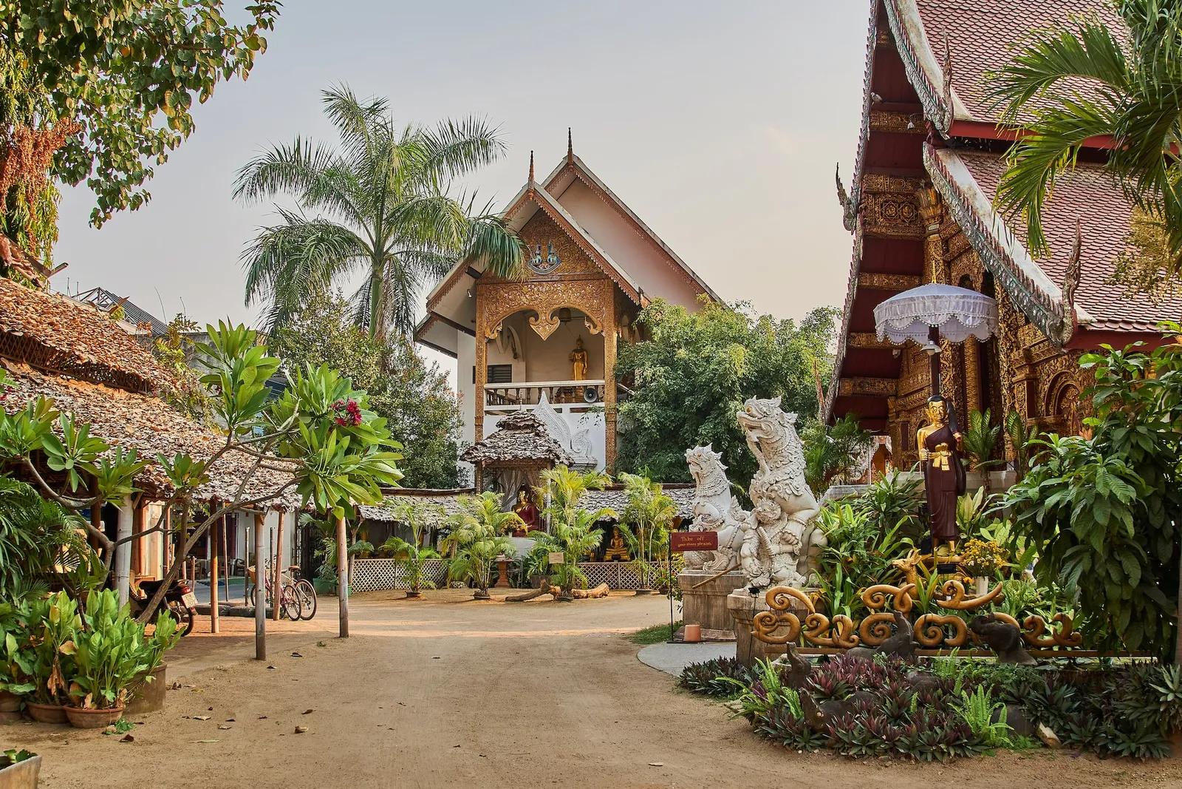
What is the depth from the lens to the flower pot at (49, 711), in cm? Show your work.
Opposite edges: (26, 711), (67, 716)
Physical size across the line of sight: about 30.3 cm
Apparent size = sqrt((67 - 26)^2 + (716 - 711)^2) = 41 px
Focal length: about 1030 px
Distance from the camera = focal length * physical size / apparent size = 1030 * 30.3 / 41 = 761.2 cm
